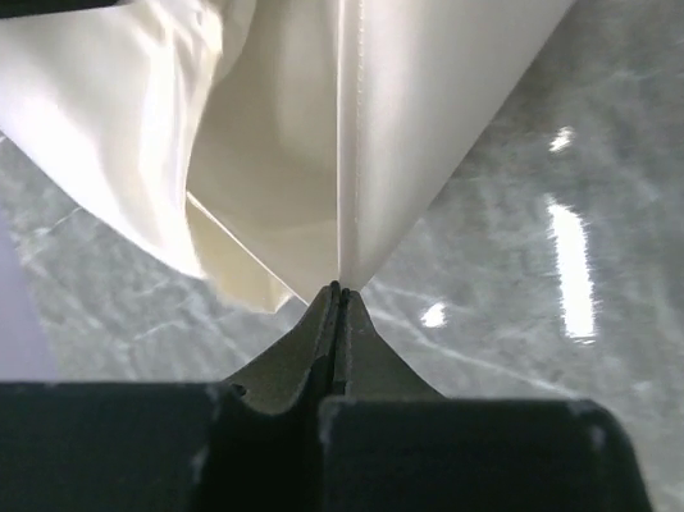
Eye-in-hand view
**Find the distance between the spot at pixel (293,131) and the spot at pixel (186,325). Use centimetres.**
About 25.6 cm

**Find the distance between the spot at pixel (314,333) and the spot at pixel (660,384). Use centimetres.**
About 21.3 cm

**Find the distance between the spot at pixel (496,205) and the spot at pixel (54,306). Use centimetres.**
About 49.7 cm

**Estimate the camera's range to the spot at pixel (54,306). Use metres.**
About 0.553 m

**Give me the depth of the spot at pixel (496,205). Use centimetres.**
About 25.6 cm

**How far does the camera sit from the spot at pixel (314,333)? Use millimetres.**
About 107 mm

